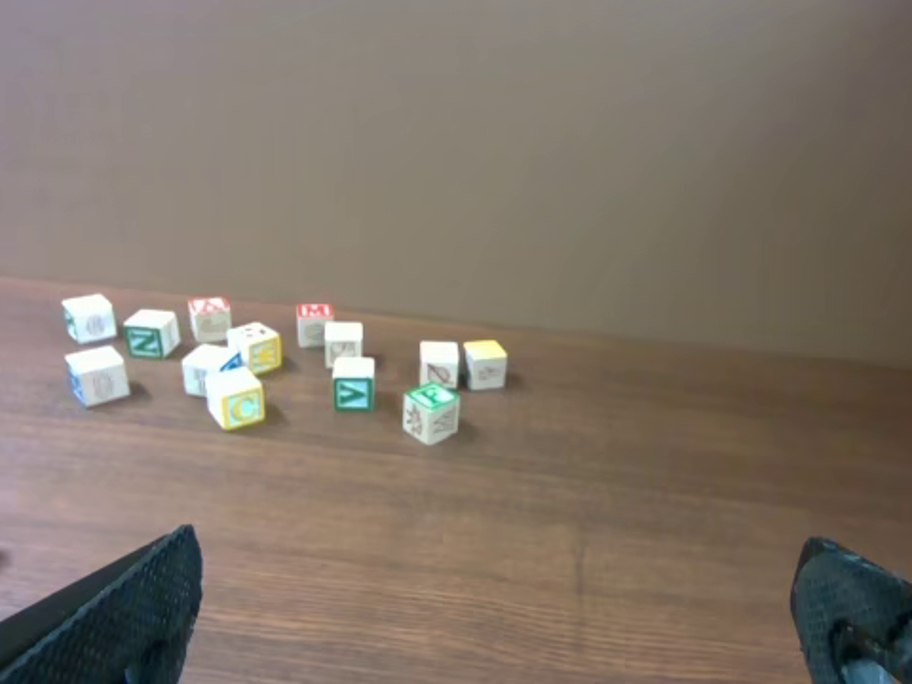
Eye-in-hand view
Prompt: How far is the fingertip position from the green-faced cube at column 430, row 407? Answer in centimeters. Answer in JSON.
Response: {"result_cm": 33.7}

